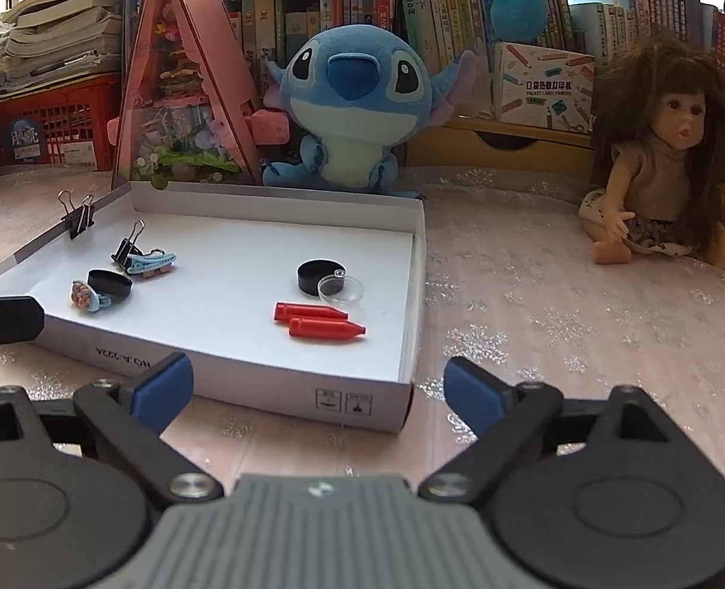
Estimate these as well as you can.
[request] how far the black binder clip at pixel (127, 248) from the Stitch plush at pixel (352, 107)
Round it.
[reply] 9 inches
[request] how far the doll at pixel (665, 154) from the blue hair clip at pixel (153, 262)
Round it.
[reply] 19 inches
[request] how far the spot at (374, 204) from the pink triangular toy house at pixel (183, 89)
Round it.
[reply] 9 inches
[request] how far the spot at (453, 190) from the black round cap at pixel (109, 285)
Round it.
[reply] 14 inches
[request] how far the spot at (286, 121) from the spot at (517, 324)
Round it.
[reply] 12 inches
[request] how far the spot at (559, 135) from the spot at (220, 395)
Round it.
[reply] 18 inches
